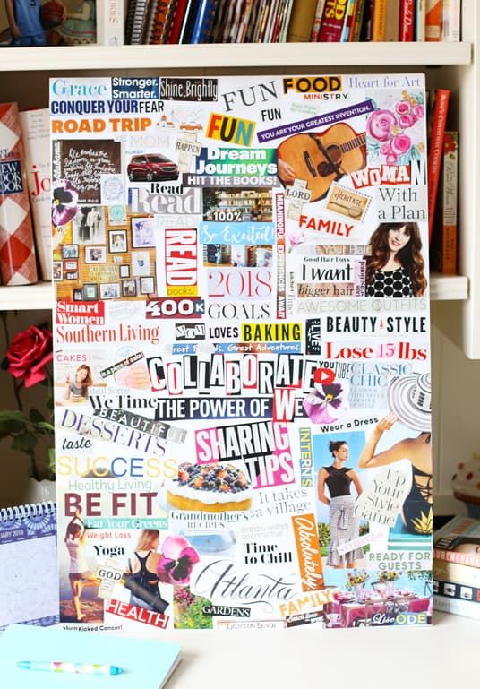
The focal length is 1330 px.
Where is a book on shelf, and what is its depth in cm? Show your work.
Position in the image: (38, 183)
Endpoints: (35, 111), (46, 279)
Size in pixels = √((46 − 35)² + (279 − 111)²) = 168 px
Physical size ≈ 24.4 cm
Depth = focal length × physical size ÷ size in pixels = 1330 × 24.4 ÷ 168 = 193.2 cm
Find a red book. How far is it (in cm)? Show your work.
Position in the image: (436, 151)
Endpoints: (429, 237), (441, 89)
Size in pixels = √((441 − 429)² + (237 − 89)²) = 148 px
Physical size ≈ 21.2 cm
Depth = focal length × physical size ÷ size in pixels = 1330 × 21.2 ÷ 148 = 190.5 cm
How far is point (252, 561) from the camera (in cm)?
189.8
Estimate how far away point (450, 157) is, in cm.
189.3
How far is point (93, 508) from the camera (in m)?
1.892
